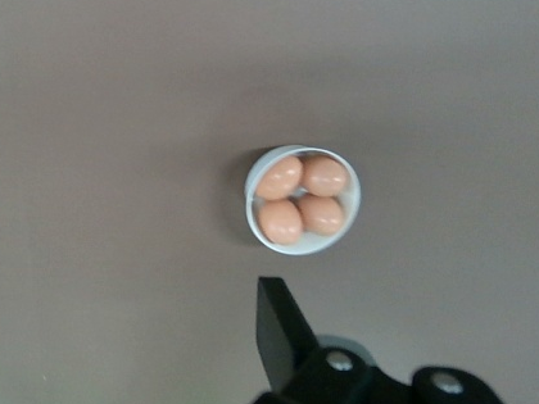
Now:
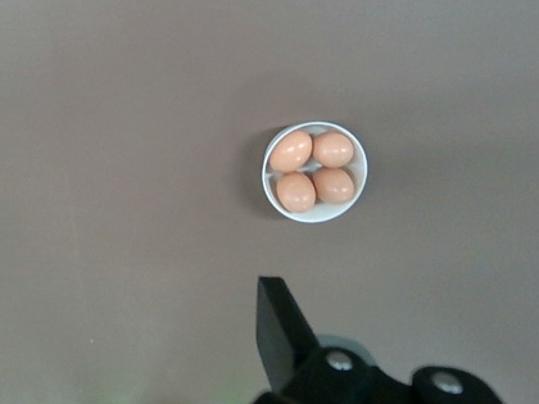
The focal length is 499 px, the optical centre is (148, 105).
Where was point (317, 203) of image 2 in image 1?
[304, 234]
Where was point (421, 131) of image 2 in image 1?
[413, 156]
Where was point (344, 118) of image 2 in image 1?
[335, 142]
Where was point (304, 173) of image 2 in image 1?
[290, 200]
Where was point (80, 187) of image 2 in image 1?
[36, 212]
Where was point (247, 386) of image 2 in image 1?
out of view
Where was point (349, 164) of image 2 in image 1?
[341, 194]
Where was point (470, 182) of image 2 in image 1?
[455, 210]
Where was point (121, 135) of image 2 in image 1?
[87, 153]
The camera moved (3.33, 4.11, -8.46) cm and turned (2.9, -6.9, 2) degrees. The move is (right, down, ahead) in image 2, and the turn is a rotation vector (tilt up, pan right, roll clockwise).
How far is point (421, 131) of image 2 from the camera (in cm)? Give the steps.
Match in image 1: (413, 156)
Lens distortion: small
With the camera's turn undone = (413, 156) rotated by (-2.9, 6.9, -2) degrees = (500, 175)
Parallax in x = 500 - 421 = 79 px
Pixels from centre = 500 - 148 = 352 px
Depth = (focal length * move right - pixels from centre * move ahead) / parallax = (499 * 3.33 - 352 * (-8.46)) / 79 = (1661.67 - (-2977.92)) / 79 = 4639.59 / 79 = 58.7 cm
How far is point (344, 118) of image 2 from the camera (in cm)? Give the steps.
Match in image 1: (335, 142)
Lens distortion: small
With the camera's turn undone = (335, 142) rotated by (-2.9, 6.9, -2) degrees = (410, 162)
Parallax in x = 410 - 344 = 66 px
Pixels from centre = 410 - 148 = 262 px
Depth = (focal length * move right - pixels from centre * move ahead) / parallax = (499 * 3.33 - 262 * (-8.46)) / 66 = (1661.67 - (-2216.52)) / 66 = 3878.19 / 66 = 58.8 cm
